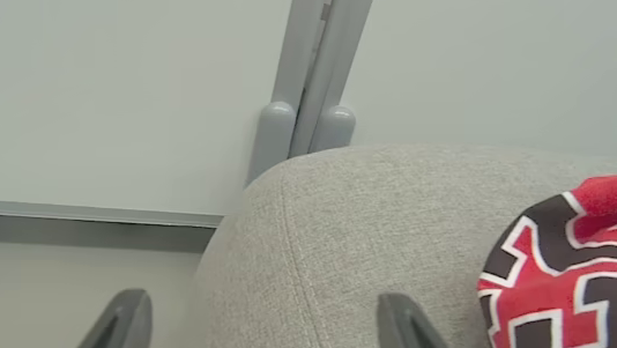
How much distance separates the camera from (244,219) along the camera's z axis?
1.107 feet

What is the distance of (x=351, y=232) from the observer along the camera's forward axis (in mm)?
287

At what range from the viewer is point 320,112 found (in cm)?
63.4

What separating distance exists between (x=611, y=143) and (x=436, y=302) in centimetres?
58.6

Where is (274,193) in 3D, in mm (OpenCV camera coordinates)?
(-20, 12, 336)

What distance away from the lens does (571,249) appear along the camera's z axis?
0.195 m

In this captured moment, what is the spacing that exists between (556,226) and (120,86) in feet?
1.527

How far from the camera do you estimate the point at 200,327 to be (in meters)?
0.322

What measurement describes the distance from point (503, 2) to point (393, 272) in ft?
1.409

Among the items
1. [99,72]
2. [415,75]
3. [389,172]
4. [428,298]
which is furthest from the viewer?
[415,75]

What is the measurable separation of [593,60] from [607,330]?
0.576m

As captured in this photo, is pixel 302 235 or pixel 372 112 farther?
pixel 372 112

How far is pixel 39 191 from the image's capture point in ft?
2.006

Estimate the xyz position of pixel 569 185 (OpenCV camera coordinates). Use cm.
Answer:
(14.7, 0.8, 34.3)

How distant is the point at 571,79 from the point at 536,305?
1.821 ft

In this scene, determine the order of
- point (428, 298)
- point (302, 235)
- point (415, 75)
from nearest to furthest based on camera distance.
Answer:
point (428, 298) < point (302, 235) < point (415, 75)

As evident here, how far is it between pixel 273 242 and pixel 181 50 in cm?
32.2

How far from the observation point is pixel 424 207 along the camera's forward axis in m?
0.302

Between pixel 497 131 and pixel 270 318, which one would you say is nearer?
pixel 270 318

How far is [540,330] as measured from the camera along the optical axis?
0.567ft

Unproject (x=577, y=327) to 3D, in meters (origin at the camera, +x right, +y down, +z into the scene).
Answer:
(0.075, 0.043, 0.163)

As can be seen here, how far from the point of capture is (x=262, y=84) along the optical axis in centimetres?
60.4

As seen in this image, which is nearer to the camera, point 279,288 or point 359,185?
point 279,288
